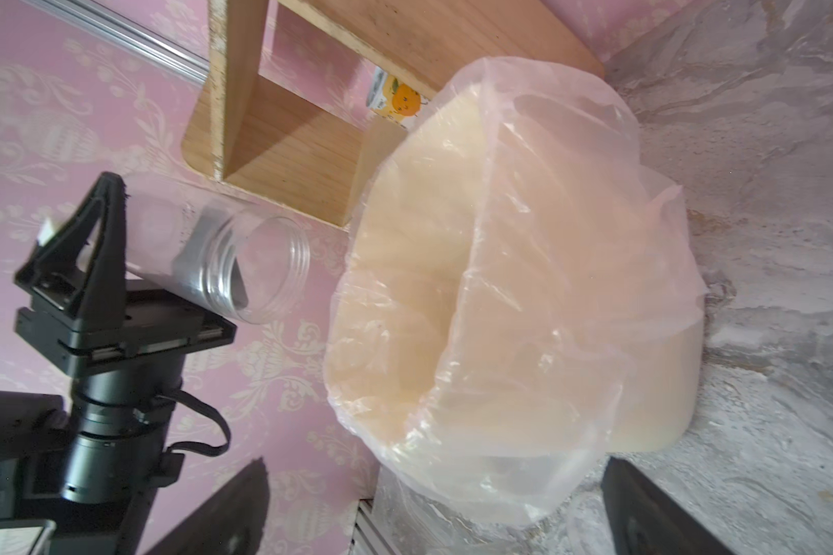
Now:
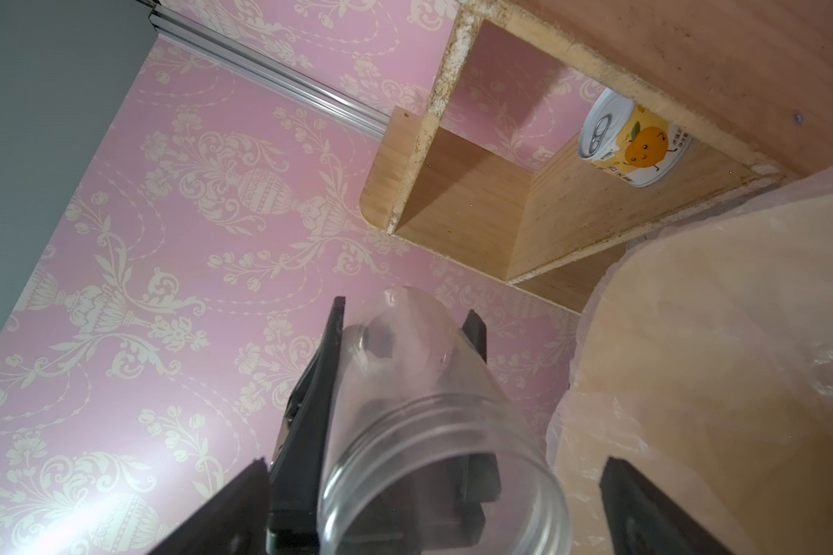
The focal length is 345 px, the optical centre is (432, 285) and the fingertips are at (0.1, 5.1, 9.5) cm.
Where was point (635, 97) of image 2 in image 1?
[359, 50]
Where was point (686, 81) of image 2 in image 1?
[392, 44]
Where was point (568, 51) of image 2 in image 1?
[300, 8]
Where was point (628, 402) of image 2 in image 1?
[384, 277]
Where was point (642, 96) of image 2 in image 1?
[363, 50]
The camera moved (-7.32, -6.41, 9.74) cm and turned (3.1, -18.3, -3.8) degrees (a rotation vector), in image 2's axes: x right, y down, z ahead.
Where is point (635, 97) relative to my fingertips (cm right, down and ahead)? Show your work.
In image 1: (359, 50)
Lens distortion: small
Corrected for the turn = (359, 50) rotated by (-3.1, 18.3, 3.8) degrees = (485, 78)
Disparity in x = 485 - 635 = -150 px
Pixels from centre = 485 - 432 = 53 px
Depth = (focal length · move right - pixels from centre · move ahead) / disparity = (345 · (-7.32) - 53 · 9.74) / (-150) = (-2525.4 - 516.22) / (-150) = -3041.62 / (-150) = 20.3 cm
Right of the camera ≈ 11.9 cm
Down from the camera ≈ -10.3 cm
Offset = (right, down, depth) - fingertips = (11.9, -10.3, 20.3) - (0.1, 5.1, 9.5) = (11.8, -15.4, 10.8) cm
If I closed now, would that point be between the fingertips? no
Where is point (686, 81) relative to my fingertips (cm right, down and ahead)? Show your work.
In image 1: (392, 44)
Lens distortion: small
Corrected for the turn = (392, 44) rotated by (-3.1, 18.3, 3.8) degrees = (518, 68)
Disparity in x = 518 - 686 = -168 px
Pixels from centre = 518 - 432 = 86 px
Depth = (focal length · move right - pixels from centre · move ahead) / disparity = (345 · (-7.32) - 86 · 9.74) / (-168) = (-2525.4 - 837.64) / (-168) = -3363.04 / (-168) = 20.0 cm
Right of the camera ≈ 14.7 cm
Down from the camera ≈ -11.0 cm
Offset = (right, down, depth) - fingertips = (14.7, -11.0, 20.0) - (0.1, 5.1, 9.5) = (14.6, -16.1, 10.5) cm
If I closed now, would that point be between the fingertips? no
